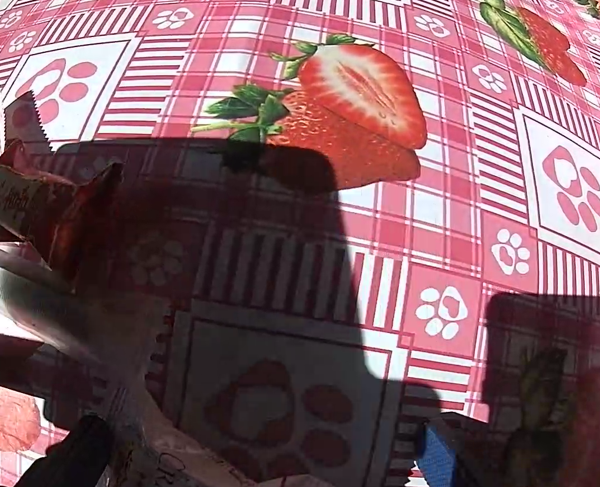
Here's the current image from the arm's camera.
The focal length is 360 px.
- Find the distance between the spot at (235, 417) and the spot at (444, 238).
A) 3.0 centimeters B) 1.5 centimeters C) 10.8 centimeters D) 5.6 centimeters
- C
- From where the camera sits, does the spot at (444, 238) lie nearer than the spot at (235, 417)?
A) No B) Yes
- A
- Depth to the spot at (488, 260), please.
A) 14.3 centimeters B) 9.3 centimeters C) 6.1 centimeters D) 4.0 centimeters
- A
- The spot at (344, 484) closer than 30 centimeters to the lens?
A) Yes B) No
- A
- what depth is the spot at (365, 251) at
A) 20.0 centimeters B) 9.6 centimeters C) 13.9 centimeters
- C
